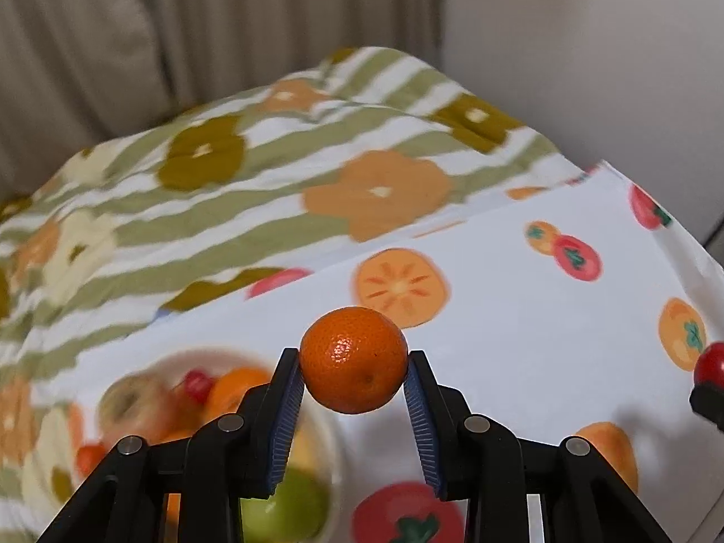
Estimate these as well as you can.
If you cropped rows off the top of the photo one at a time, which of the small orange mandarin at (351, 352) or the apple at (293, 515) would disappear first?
The small orange mandarin
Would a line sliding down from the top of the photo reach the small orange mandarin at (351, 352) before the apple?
Yes
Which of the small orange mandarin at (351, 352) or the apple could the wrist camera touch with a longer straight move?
The apple
